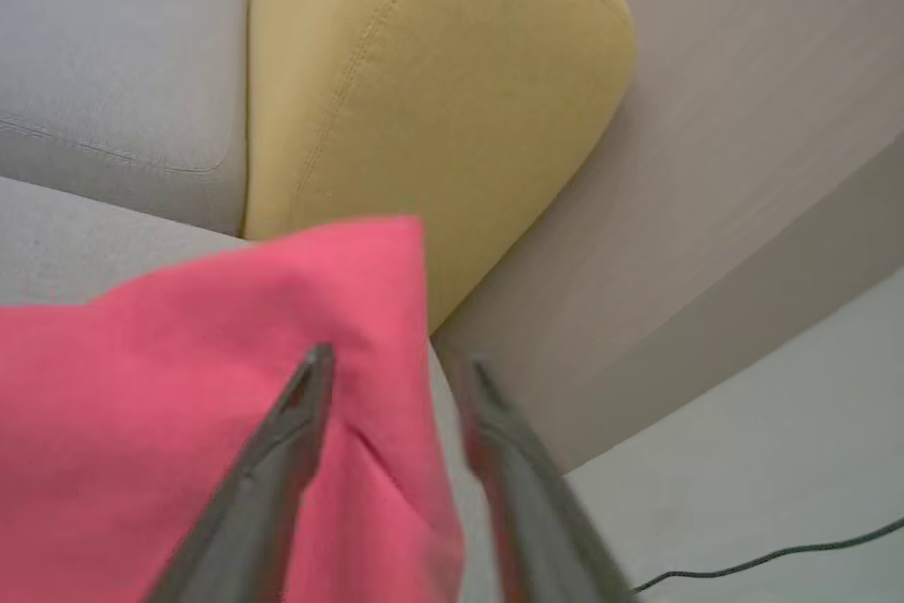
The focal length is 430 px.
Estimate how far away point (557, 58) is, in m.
0.373
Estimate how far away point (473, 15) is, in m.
0.338
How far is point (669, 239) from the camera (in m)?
0.395
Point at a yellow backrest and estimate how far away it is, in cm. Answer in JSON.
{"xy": [423, 101], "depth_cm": 37.6}
